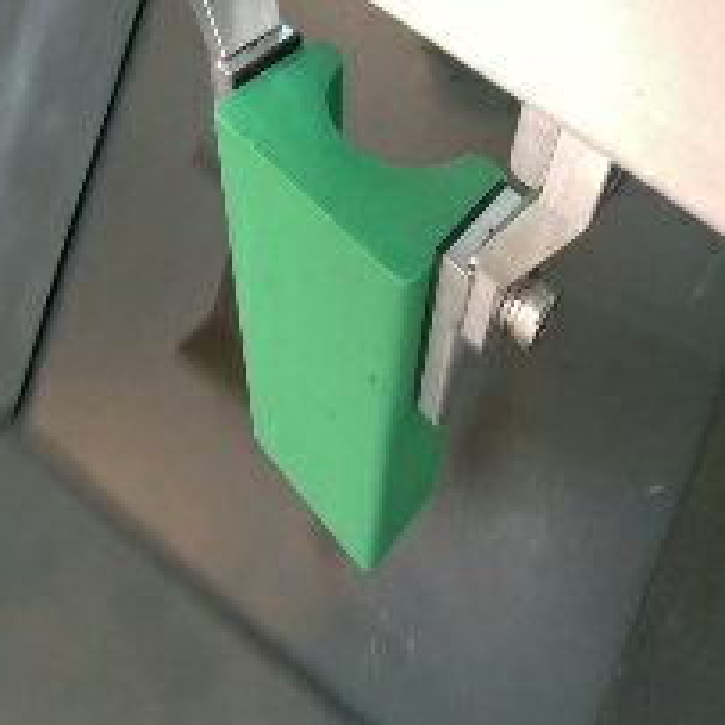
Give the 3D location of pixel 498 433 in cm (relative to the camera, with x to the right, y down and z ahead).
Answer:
(8.5, 3.4, 35.5)

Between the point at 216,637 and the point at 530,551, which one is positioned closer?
the point at 530,551

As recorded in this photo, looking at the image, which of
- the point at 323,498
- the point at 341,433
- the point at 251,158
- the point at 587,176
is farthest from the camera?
the point at 323,498

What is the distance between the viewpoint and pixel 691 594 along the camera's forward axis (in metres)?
0.29

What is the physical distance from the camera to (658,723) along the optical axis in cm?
28.4

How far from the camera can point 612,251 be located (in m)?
0.35

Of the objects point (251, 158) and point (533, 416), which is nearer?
point (251, 158)

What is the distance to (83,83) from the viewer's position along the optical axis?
47.7 cm

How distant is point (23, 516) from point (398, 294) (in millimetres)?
446

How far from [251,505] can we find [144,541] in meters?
0.10

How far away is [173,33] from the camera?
47.9 centimetres

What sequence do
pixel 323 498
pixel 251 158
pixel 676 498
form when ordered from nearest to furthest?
1. pixel 251 158
2. pixel 323 498
3. pixel 676 498

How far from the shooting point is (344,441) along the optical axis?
0.16m

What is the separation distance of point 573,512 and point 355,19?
30.1cm

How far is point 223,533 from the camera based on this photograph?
41.1 cm

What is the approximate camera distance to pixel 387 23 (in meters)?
0.41

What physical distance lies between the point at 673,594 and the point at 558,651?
0.07 m

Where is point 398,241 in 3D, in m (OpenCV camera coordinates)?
(0.007, -0.017, 0.108)

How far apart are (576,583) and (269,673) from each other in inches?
7.99

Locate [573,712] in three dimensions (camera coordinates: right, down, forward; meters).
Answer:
(0.123, 0.153, 0.324)

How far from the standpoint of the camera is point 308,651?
1.246 feet

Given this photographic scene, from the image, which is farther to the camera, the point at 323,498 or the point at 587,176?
the point at 323,498

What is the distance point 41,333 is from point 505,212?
0.50m
